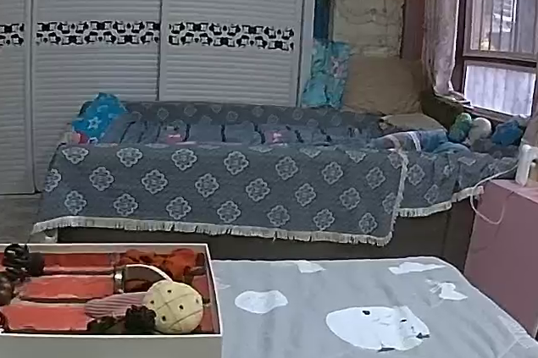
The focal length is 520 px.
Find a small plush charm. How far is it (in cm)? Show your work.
Location: (176, 306)
Opposite edges: (146, 308), (203, 308)
Span in pixels = 203 - 146 = 57 px
Physical span ~ 5.7 cm
Depth = focal length * physical span / span in pixels = 520 * 5.7 / 57 = 52.0 cm
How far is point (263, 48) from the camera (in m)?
3.54
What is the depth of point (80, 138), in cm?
259.3
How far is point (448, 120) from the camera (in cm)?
326.0
